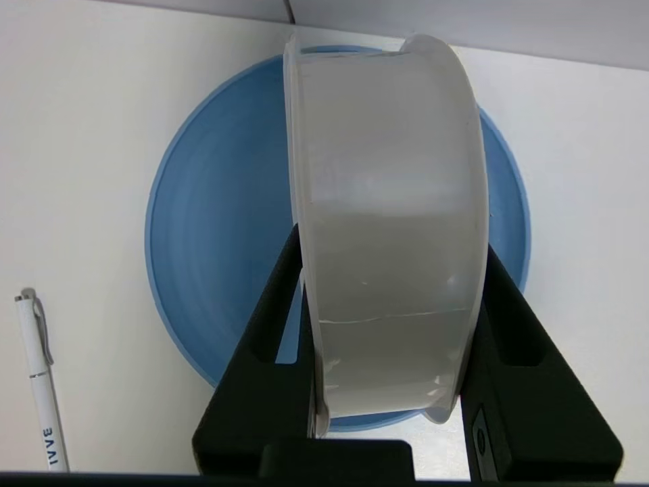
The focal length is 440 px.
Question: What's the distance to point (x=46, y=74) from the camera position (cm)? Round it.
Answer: 29 centimetres

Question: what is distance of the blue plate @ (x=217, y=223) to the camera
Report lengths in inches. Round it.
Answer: 10 inches

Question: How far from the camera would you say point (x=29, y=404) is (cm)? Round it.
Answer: 27 centimetres

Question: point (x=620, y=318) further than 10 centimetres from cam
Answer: yes

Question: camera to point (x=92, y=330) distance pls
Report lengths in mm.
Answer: 269 millimetres

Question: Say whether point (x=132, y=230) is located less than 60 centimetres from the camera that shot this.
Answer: yes

